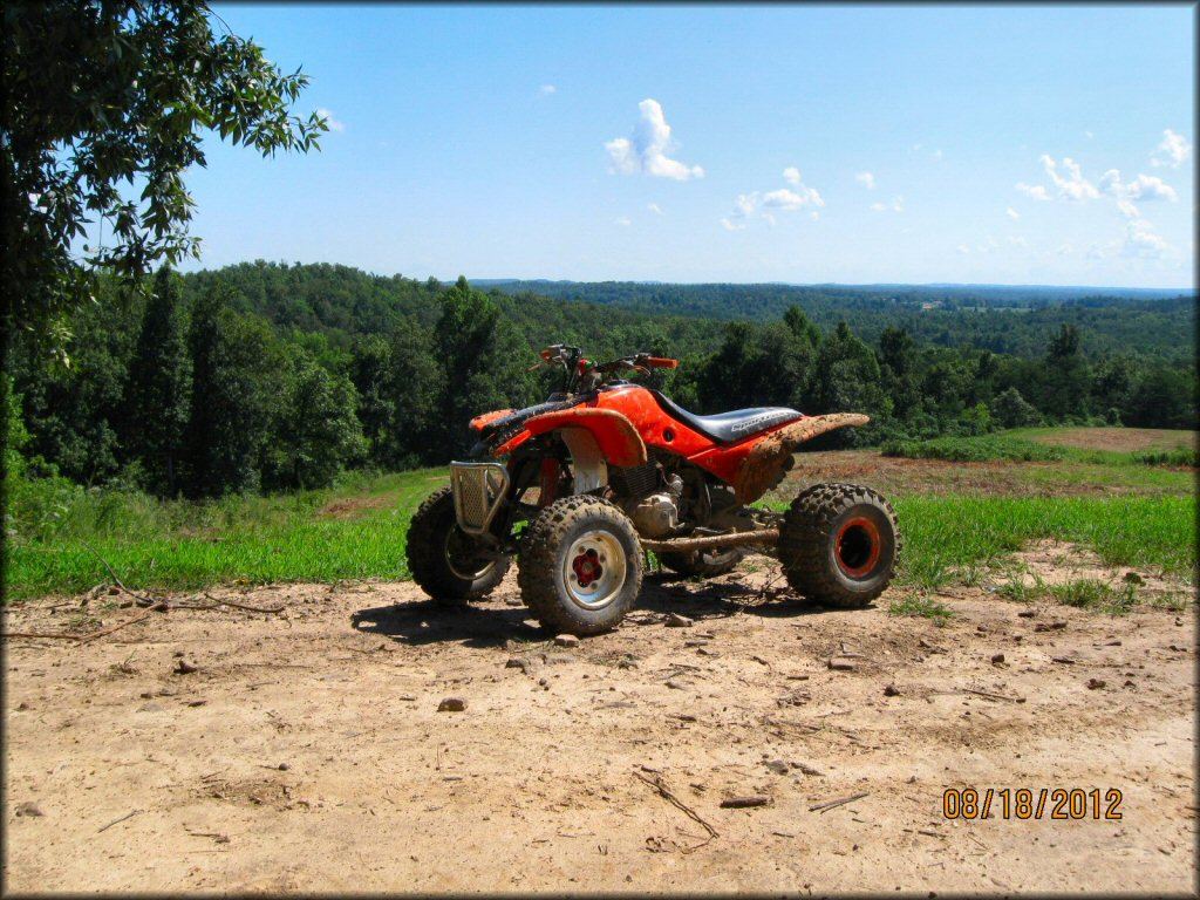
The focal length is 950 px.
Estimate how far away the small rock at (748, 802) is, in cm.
363.9
